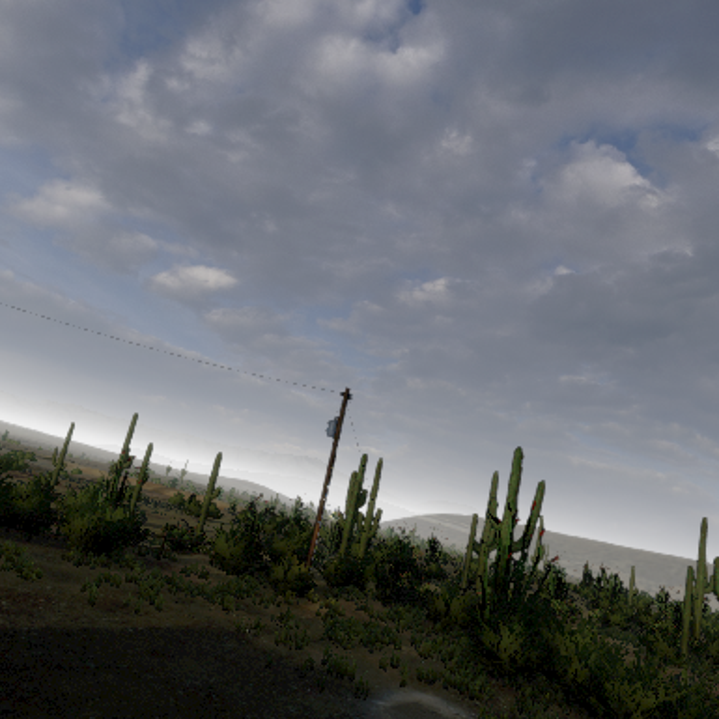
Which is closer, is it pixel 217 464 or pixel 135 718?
pixel 135 718

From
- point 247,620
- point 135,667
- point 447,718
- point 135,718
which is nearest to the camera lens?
point 135,718

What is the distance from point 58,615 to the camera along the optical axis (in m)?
12.5

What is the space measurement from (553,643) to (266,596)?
31.9ft

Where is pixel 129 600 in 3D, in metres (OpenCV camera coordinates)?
(-5.74, 6.00, 14.72)

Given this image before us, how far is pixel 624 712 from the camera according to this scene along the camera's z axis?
13.4 m

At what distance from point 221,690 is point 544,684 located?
11.0 metres

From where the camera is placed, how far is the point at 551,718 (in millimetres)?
13633

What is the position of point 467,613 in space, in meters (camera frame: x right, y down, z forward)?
(4.12, 9.84, 23.51)

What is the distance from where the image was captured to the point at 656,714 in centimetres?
1272

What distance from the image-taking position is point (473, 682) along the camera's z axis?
14.6 meters

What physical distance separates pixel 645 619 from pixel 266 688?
49250 millimetres

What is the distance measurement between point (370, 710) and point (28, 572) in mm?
8916

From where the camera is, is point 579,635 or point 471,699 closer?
point 471,699

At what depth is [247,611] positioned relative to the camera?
18.0 metres

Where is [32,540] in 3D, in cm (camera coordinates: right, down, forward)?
(-1092, 605, 1954)

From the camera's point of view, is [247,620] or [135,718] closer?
[135,718]

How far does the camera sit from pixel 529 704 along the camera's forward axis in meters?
14.3

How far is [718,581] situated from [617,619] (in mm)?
10148

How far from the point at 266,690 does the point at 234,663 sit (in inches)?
59.0

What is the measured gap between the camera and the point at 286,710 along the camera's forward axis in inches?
401

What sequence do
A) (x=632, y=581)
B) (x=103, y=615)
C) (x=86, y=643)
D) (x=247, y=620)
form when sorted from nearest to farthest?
1. (x=86, y=643)
2. (x=103, y=615)
3. (x=247, y=620)
4. (x=632, y=581)

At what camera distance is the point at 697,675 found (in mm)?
29268
